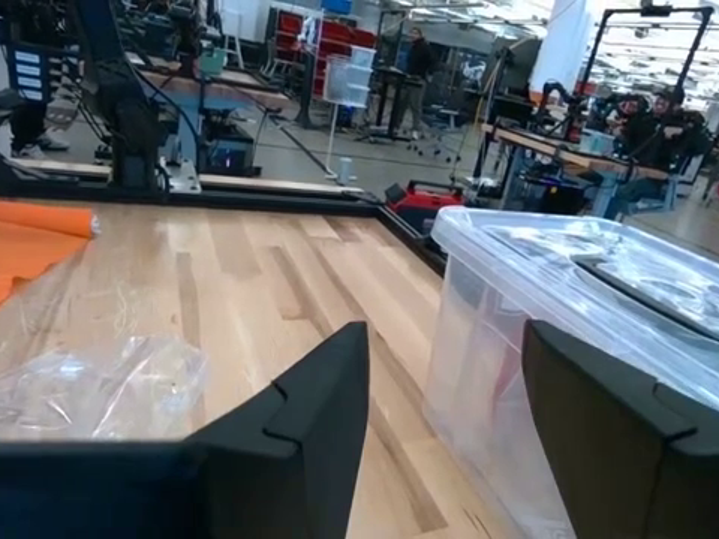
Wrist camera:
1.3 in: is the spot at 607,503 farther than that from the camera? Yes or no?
yes
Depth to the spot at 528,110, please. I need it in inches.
144.5 in
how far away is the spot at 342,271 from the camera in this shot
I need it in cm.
58.6 cm
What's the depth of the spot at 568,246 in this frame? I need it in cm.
29.8 cm
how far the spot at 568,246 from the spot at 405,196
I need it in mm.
2446 mm
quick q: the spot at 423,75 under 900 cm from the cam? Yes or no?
yes
